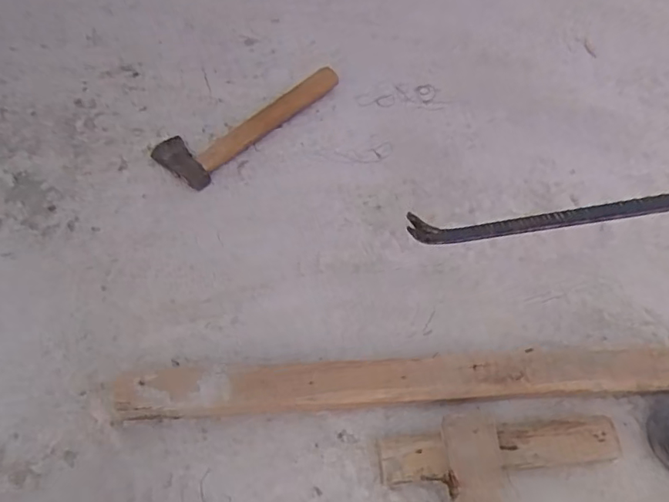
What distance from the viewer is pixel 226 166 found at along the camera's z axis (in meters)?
0.91

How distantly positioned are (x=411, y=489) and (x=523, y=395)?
193 mm

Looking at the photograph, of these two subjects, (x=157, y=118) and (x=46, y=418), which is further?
(x=157, y=118)

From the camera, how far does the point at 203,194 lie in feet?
2.94

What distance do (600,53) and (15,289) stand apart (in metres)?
1.09

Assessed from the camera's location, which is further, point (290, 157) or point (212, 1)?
point (212, 1)

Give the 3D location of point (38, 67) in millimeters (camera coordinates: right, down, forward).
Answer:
(-541, -336, 1028)

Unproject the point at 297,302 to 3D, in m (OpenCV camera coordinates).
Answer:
(-0.054, 0.074, 0.802)

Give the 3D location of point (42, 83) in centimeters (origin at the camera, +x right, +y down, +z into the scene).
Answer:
(-52.4, -30.0, 100.7)

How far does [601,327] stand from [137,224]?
70.8cm

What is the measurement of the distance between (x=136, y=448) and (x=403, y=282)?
0.43 m

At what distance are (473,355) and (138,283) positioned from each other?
0.49 metres

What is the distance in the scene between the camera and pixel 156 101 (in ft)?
3.22

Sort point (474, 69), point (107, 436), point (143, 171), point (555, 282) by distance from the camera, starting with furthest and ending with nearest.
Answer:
1. point (474, 69)
2. point (143, 171)
3. point (555, 282)
4. point (107, 436)

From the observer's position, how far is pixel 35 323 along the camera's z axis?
788 mm

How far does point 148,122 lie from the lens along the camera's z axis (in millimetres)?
964

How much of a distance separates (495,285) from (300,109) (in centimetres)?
44.4

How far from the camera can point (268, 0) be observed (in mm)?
1123

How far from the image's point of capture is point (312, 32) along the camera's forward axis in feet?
3.53

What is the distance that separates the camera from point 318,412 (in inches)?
28.74

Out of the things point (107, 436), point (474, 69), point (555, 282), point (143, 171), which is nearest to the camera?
point (107, 436)

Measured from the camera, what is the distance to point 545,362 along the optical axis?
74.2 cm

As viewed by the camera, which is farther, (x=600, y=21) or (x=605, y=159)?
(x=600, y=21)
